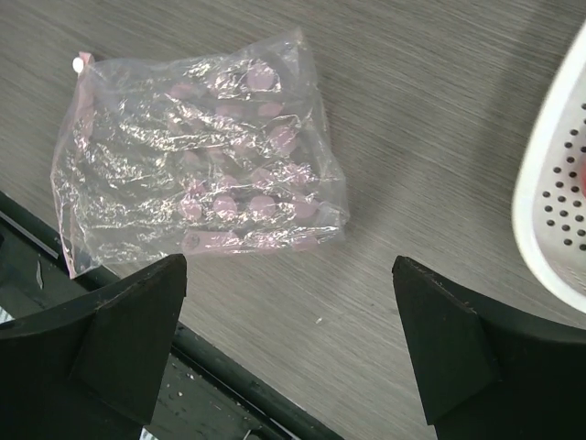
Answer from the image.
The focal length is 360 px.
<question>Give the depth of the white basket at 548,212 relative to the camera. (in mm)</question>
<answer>299</answer>
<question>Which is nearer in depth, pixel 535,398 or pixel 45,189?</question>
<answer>pixel 535,398</answer>
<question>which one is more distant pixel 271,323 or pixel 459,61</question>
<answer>pixel 271,323</answer>
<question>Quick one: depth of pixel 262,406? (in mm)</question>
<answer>399</answer>
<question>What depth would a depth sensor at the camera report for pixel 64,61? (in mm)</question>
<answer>424</answer>
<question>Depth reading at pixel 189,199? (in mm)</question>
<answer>393</answer>
